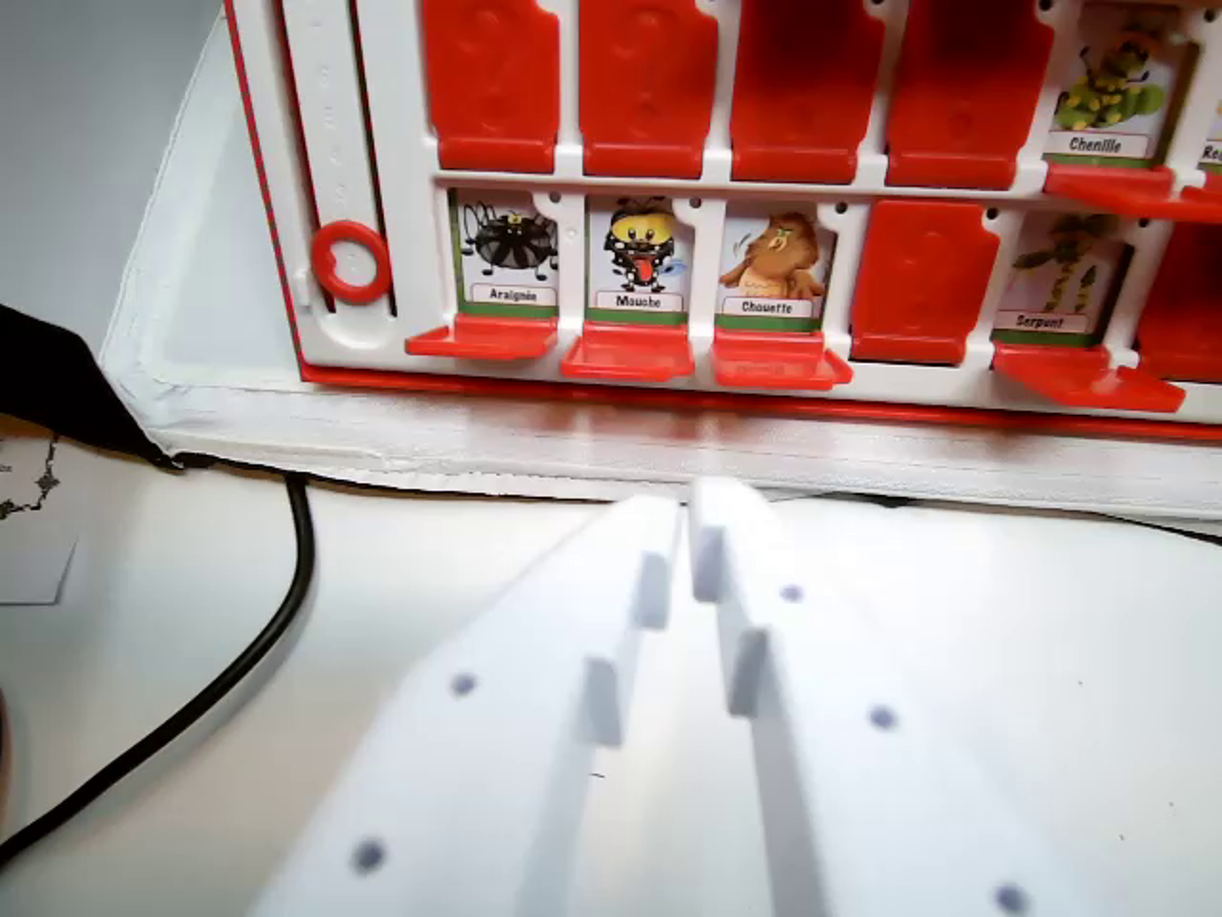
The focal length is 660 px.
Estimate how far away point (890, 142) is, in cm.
13.8
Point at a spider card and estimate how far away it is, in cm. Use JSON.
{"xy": [506, 268], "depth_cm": 16.6}
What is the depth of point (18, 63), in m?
0.158
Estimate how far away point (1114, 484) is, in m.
0.165
